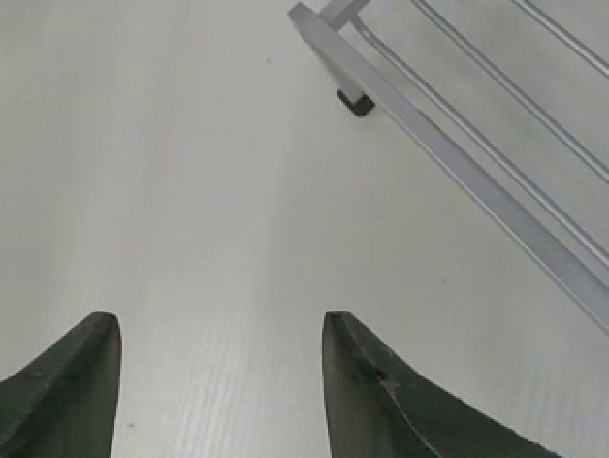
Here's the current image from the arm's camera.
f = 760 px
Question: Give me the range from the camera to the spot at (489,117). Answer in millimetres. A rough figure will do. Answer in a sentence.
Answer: It's roughly 330 mm from the lens.

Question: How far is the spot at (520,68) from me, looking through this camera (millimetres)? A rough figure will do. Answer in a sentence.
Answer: I'd say 329 mm.

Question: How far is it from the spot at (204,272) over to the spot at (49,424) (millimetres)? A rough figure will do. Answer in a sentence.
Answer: It comes to 281 mm.

